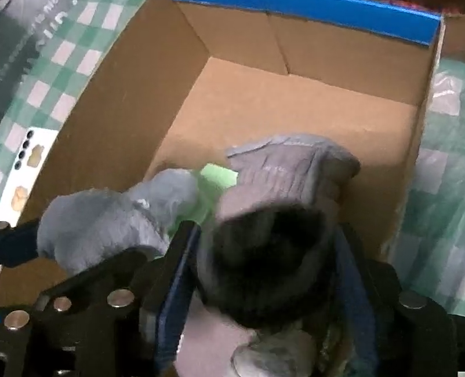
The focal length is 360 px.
Question: How far does point (276,40) lie from the point of view of this shot in inches?
Answer: ~10.5 inches

Question: I'm trying to figure out if point (401,105) or point (389,236) is closer to the camera. Which?
Answer: point (389,236)

Question: What is the true 3D distance from point (449,132) to point (401,105) in inches?
Answer: ~1.9 inches

